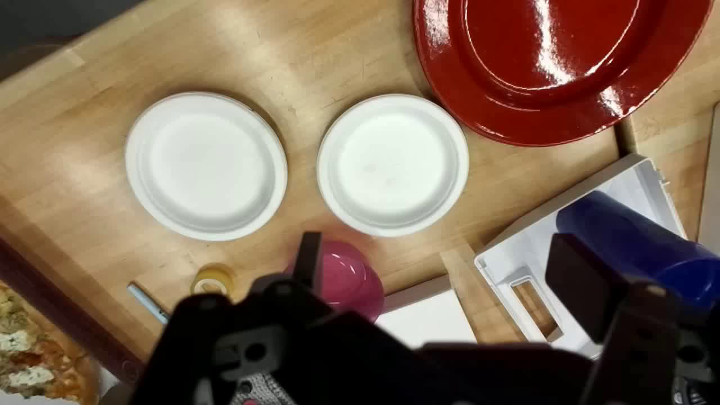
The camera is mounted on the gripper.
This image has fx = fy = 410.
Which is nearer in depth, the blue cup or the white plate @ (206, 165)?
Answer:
blue cup
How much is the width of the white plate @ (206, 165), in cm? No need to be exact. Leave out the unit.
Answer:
15
